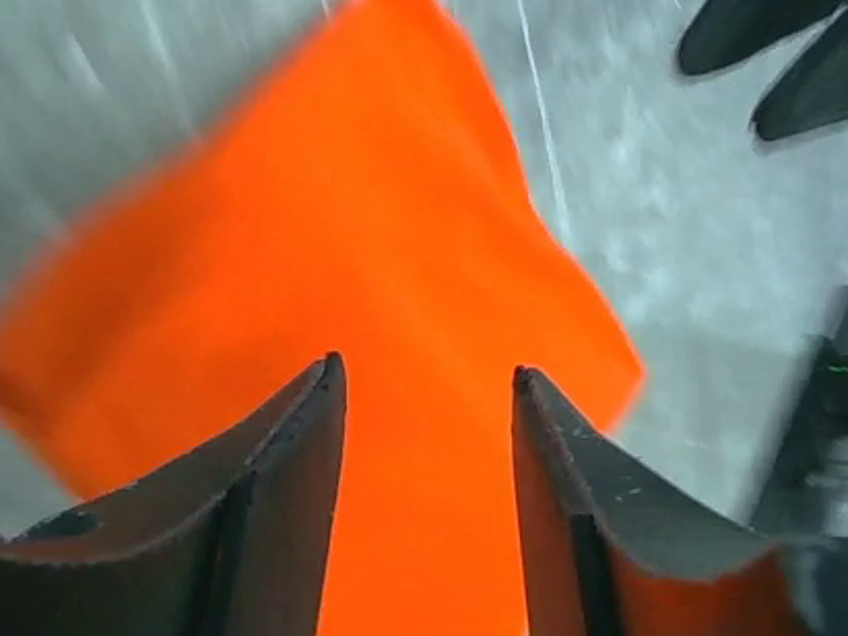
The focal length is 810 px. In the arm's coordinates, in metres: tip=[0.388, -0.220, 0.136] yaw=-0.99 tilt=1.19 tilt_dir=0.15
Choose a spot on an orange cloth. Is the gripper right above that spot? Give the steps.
Orange cloth: at (353, 217)
Going straight down, the gripper lands at: (150, 378)
Error right in the picture ≈ 0.068 m
Error up in the picture ≈ 0.056 m
Picture right, in the arm's axes = (cos(yaw), sin(yaw)) = (cos(-0.99), sin(-0.99)) = (0.549, -0.836)
Picture up, in the arm's axes = (-sin(yaw), cos(yaw)) = (0.836, 0.549)
Move = error right × picture right + error up × picture up = 0.068 × (0.549, -0.836) + 0.056 × (0.836, 0.549) = (0.084, -0.026) m
Target = tip + move = (0.388, -0.220) + (0.084, -0.026) = (0.472, -0.246) m
Distance to move = √(0.084² + (-0.026)²) = 0.088 m
Lined up (within 0.02 m)? 0.088 ≥ 0.02, so no
